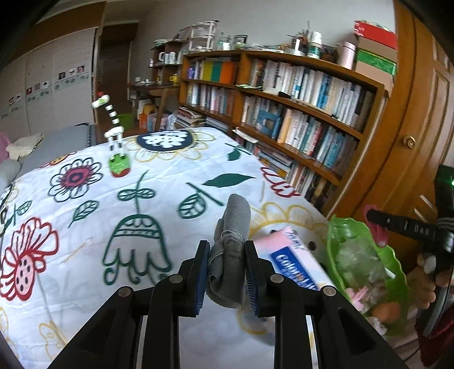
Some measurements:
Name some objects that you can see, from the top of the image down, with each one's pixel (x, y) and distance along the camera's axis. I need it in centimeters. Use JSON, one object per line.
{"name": "wooden bookshelf", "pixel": [245, 58], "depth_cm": 80.8}
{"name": "book", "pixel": [207, 65], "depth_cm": 116.4}
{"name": "book", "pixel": [228, 68], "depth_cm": 102.7}
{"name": "book", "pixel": [216, 69], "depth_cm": 112.0}
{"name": "book", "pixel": [318, 79], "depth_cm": 63.4}
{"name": "book", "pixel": [357, 91], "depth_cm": 51.6}
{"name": "book", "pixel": [321, 94], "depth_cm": 66.6}
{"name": "book", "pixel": [307, 99], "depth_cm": 73.3}
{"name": "green plastic basket", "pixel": [126, 120], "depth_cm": 222.4}
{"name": "book", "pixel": [324, 129], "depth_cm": 73.7}
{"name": "book", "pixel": [311, 188], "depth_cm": 91.9}

